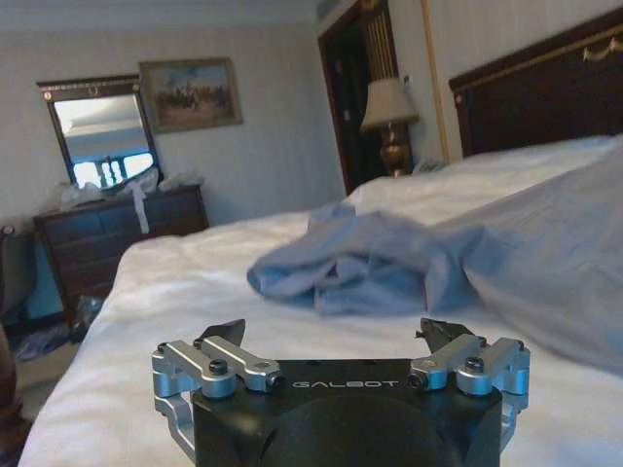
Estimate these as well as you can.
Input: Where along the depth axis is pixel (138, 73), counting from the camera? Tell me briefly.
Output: That's 329 centimetres.
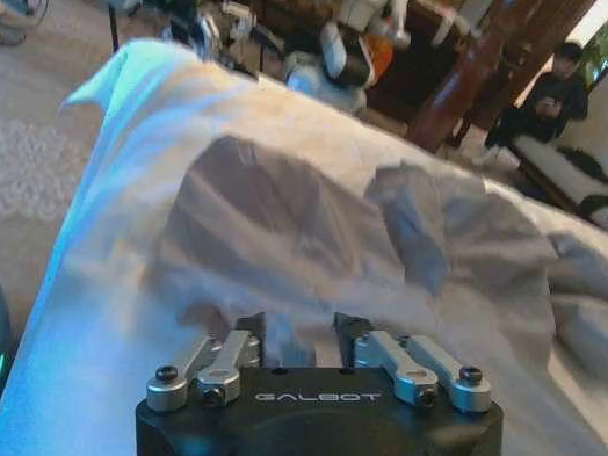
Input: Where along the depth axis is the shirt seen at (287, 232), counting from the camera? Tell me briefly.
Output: That's 49 centimetres.
